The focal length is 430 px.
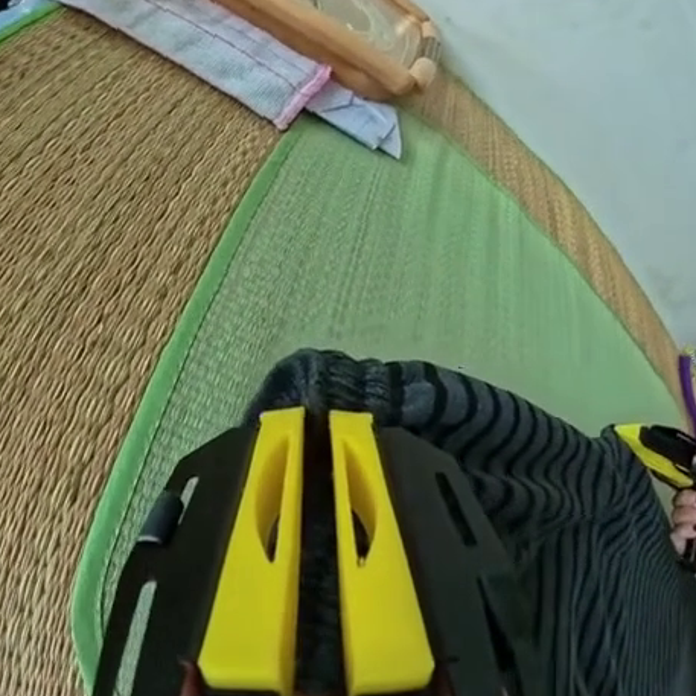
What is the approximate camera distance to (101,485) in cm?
17.1

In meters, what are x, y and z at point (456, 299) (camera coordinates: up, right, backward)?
(0.047, 0.101, -0.399)

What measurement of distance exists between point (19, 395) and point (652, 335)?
3.614ft

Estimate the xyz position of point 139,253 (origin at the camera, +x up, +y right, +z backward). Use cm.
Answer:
(5.9, -12.0, -23.3)

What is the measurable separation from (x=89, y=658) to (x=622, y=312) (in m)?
0.913

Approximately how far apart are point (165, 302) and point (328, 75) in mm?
324

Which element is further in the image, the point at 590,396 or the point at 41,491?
the point at 590,396

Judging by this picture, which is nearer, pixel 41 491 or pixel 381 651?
pixel 381 651

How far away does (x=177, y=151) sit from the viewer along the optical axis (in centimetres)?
28.0

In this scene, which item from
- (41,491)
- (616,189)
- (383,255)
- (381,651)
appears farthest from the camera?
(616,189)

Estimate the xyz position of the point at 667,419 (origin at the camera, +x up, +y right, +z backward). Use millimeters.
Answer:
(-120, 680, -758)

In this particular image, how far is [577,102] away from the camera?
669 mm

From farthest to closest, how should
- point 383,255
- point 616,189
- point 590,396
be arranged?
1. point 616,189
2. point 590,396
3. point 383,255

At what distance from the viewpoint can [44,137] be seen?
0.734 ft

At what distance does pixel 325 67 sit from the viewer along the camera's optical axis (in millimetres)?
415

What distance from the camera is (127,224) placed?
23.5 centimetres

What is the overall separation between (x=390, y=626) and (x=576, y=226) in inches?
33.46

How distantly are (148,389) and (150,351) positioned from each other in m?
0.022

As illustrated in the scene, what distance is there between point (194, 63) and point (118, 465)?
1.085 ft

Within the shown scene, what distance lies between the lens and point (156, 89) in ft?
0.963

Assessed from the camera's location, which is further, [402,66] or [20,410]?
[402,66]

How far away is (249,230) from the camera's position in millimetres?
287

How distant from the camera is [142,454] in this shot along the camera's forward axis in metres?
0.189
